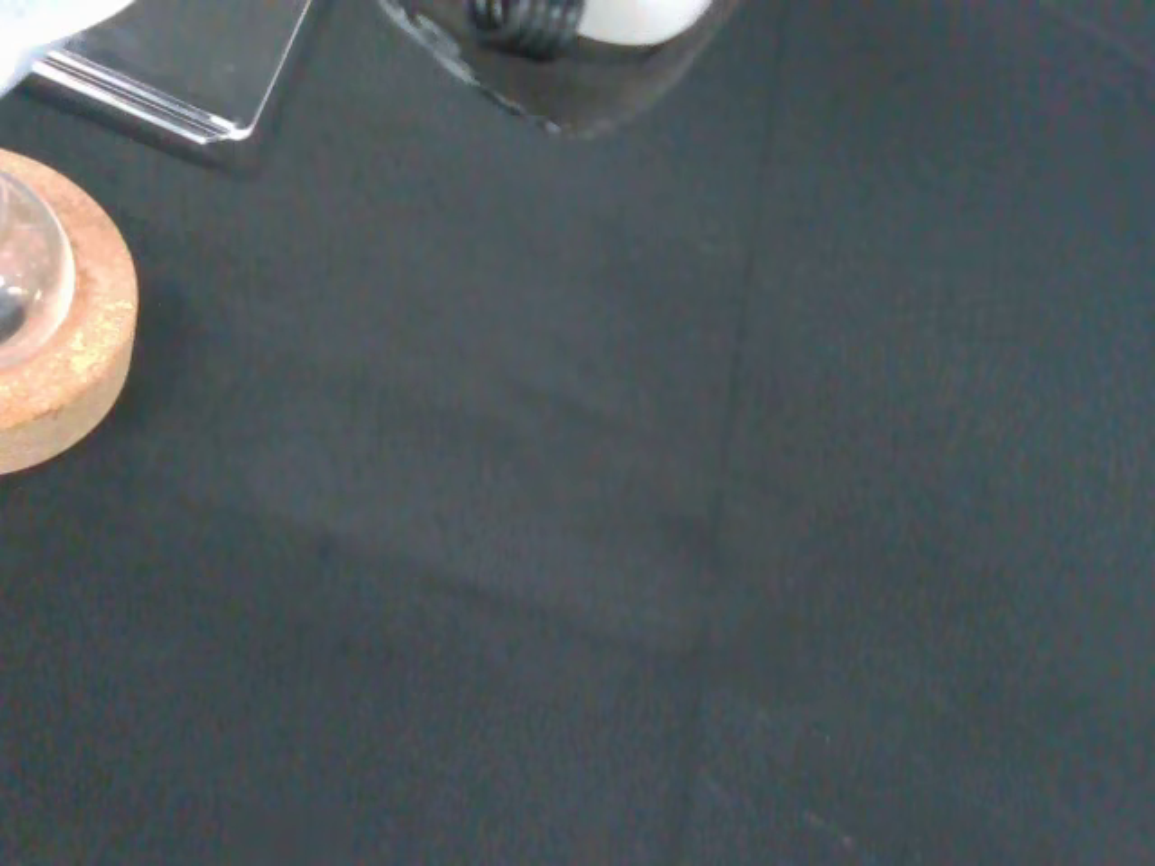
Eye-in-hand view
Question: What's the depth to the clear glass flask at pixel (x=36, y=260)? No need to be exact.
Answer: 26 centimeters

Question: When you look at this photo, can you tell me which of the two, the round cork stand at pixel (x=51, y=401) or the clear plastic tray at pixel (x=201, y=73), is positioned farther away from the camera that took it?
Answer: the clear plastic tray

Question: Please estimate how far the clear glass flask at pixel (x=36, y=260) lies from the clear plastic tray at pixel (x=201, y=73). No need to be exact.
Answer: 11 centimeters

